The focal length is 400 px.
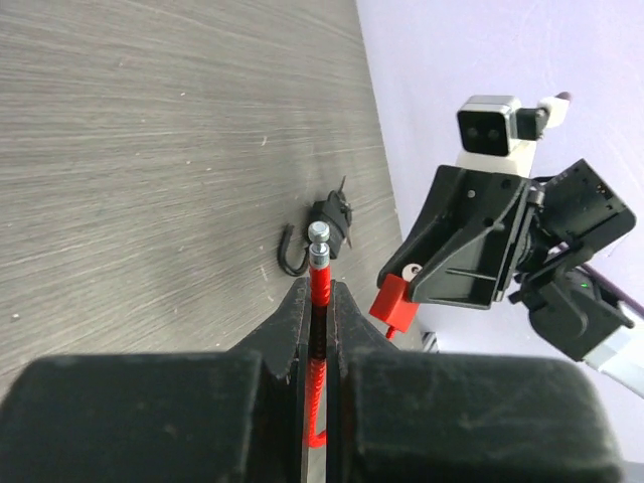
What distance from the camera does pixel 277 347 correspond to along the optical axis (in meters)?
0.08

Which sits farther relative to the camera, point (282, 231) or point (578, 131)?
point (578, 131)

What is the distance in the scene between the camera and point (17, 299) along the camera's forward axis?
214 mm

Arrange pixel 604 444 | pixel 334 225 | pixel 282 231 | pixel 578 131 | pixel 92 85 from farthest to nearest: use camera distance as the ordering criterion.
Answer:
pixel 578 131, pixel 334 225, pixel 282 231, pixel 92 85, pixel 604 444

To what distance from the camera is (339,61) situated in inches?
22.82

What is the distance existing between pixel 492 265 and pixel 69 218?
28.7 cm

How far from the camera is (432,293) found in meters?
0.27

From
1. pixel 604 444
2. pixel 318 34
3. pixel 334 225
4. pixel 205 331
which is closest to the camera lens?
pixel 604 444

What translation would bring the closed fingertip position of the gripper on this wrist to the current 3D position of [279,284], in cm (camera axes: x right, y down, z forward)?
(-4.2, 2.5, 25.6)

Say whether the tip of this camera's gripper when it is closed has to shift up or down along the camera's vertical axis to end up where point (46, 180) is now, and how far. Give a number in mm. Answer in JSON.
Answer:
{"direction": "up", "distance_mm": 54}

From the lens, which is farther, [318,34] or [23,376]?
[318,34]

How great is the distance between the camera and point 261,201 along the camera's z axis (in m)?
0.40

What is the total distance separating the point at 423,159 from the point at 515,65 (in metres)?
0.20

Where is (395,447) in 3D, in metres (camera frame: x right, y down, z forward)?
(0.006, 0.016, 0.030)

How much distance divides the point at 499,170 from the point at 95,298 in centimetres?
30.1

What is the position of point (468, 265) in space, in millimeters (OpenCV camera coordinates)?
(106, 16, 285)

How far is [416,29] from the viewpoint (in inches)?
26.28

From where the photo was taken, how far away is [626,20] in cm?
53.9

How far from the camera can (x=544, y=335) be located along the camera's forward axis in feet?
1.15

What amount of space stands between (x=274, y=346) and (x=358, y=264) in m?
0.48

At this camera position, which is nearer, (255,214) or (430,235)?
(430,235)

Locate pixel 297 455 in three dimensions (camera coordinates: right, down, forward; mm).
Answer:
(-5, 39, 72)

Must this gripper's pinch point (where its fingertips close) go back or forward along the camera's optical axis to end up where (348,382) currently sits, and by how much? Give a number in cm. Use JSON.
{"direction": "back", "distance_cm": 10.8}

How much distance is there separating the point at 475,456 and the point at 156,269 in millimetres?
291

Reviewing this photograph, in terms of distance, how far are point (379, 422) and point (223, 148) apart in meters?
0.36

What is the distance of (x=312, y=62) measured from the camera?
51.1 cm

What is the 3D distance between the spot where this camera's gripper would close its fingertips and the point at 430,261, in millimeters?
138
